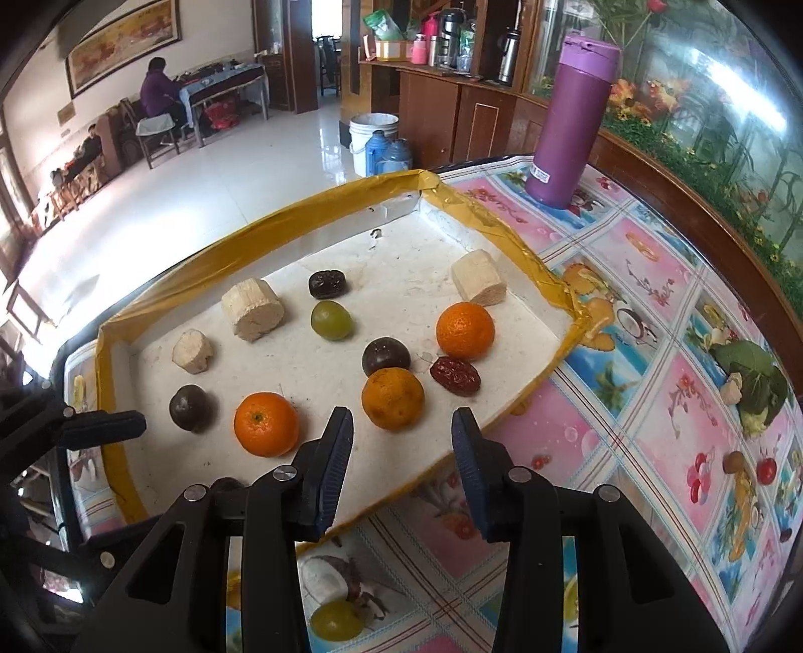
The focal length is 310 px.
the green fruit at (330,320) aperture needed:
0.027 m.
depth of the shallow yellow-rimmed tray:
0.230 m.
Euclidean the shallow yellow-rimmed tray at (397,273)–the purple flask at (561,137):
0.242 m.
